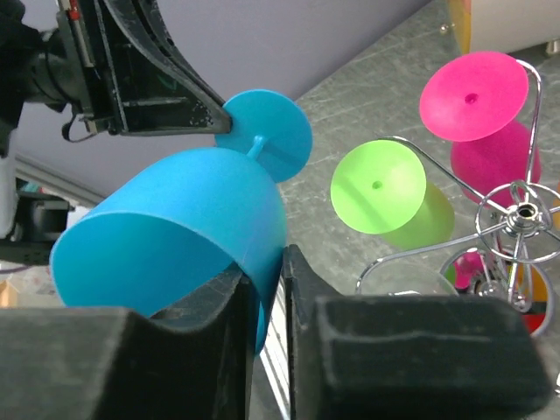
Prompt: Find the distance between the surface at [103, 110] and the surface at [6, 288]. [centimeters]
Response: 70.6 centimeters

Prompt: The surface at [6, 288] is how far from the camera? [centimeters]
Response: 72.6 centimeters

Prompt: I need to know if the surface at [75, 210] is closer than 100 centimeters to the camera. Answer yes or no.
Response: yes

